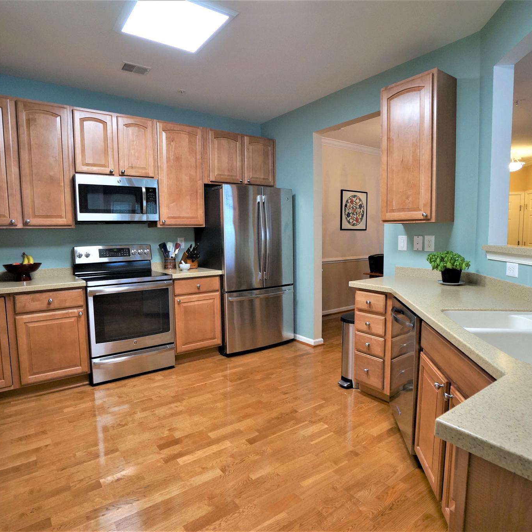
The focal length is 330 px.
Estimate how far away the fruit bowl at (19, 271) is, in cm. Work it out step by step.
Endpoints: (3, 265), (41, 264)
Physical span: about 34.9 cm
Span in pixels = sqrt((41 - 3)^2 + (265 - 264)^2) = 38 px
Distance = focal length * physical span / span in pixels = 330 * 34.9 / 38 = 303.1 cm
